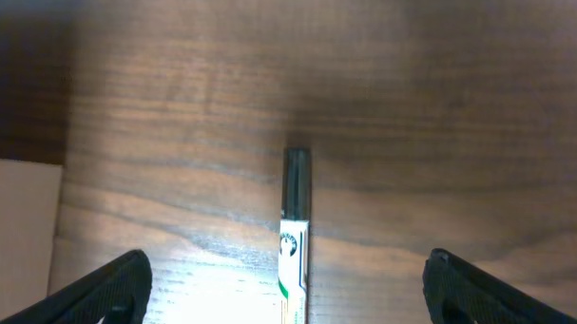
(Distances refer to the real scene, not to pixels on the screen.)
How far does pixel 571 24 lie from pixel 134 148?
256 millimetres

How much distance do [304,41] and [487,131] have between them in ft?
0.37

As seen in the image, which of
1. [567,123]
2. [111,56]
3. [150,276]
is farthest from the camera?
[111,56]

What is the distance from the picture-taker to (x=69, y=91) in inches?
7.37

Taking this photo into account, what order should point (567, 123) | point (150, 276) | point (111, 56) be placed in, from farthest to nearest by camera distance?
point (111, 56), point (567, 123), point (150, 276)

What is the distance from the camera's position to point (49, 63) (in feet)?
0.62

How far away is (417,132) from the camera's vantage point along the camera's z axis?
0.561 feet

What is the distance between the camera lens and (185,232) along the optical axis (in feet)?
0.58

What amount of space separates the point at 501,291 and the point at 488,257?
116 mm

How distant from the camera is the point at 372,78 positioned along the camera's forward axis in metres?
0.17

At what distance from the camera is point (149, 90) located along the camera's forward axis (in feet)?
0.60

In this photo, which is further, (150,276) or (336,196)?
(336,196)

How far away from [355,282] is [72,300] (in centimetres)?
13.7

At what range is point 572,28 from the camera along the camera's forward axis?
169 mm

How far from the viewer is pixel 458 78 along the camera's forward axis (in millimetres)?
172

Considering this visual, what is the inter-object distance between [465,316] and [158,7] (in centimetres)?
21.5

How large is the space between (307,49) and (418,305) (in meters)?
0.15

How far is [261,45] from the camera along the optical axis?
181 mm

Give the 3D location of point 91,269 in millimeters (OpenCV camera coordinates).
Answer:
(-116, 63, 178)

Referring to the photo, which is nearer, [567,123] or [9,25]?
[567,123]

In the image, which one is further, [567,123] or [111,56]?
[111,56]

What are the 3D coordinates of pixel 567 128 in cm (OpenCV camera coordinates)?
(15.0, -1.8, 16.6)

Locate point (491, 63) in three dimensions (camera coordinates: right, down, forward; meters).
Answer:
(0.113, -0.055, 0.171)
